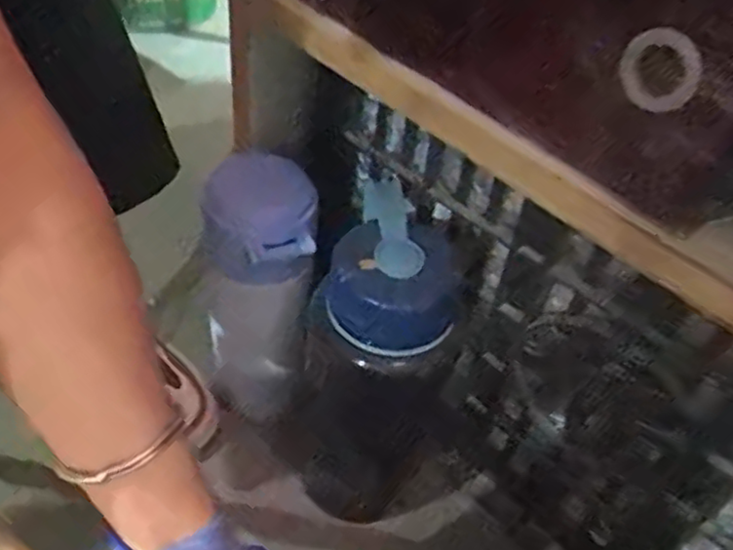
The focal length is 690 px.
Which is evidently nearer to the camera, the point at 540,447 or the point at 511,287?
the point at 511,287

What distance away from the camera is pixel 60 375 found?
10.32 inches

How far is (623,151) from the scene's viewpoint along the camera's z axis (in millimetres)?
278

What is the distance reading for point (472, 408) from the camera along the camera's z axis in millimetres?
479

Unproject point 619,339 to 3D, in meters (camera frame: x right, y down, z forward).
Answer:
(0.132, 0.034, 0.365)

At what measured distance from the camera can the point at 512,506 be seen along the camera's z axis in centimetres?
49.6

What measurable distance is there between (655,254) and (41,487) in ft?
1.402

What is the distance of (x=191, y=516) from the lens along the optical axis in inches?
11.91

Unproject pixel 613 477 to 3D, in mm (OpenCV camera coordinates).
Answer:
(149, 122, 423)

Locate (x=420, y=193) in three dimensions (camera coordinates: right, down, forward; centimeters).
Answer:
(3.2, -4.9, 41.4)

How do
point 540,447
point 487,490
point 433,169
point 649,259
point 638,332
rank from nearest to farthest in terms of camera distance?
point 649,259 → point 638,332 → point 433,169 → point 540,447 → point 487,490

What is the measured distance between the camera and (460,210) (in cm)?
39.5

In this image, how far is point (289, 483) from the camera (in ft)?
1.640

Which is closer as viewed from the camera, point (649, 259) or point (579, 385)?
point (649, 259)

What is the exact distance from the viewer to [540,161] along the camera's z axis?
0.275m

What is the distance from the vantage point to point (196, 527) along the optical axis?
303mm

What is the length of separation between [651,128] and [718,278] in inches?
2.27

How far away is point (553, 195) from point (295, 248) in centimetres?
17.4

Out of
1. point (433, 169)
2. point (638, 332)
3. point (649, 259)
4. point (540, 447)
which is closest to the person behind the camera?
point (649, 259)

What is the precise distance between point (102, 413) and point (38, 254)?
2.77 inches

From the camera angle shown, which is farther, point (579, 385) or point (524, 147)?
point (579, 385)

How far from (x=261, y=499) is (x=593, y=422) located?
235mm

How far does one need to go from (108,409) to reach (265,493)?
9.75 inches
